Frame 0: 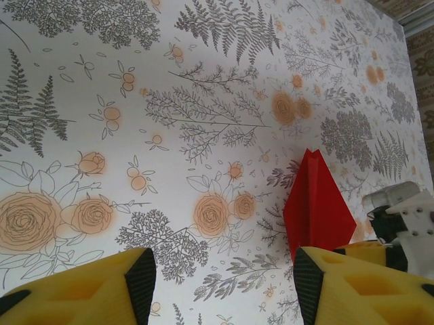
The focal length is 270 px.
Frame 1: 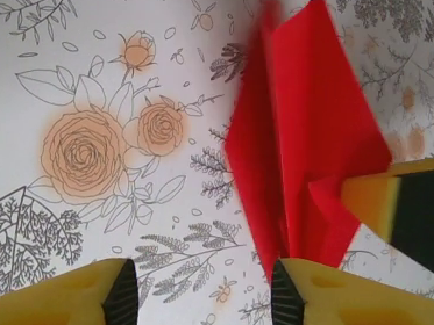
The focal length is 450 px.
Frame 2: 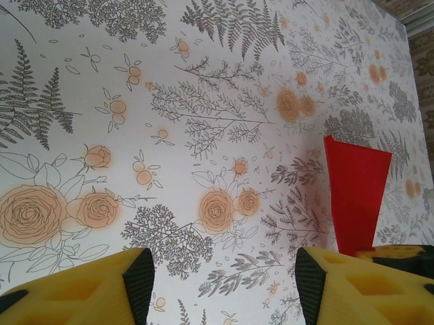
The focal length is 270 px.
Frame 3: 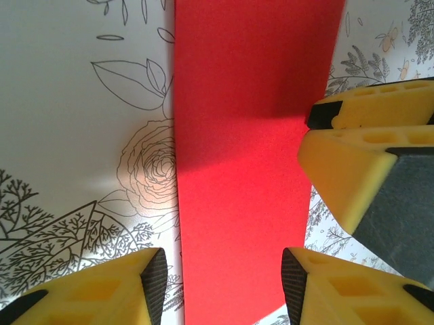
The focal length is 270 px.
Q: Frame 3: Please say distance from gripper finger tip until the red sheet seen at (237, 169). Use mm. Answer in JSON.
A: {"result_mm": 49}
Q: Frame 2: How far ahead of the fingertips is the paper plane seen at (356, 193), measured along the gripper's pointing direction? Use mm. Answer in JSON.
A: {"result_mm": 186}
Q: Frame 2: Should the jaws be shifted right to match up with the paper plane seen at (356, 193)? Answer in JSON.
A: {"result": true}
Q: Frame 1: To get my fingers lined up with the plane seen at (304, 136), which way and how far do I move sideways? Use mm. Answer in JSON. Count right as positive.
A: {"right_mm": 61}
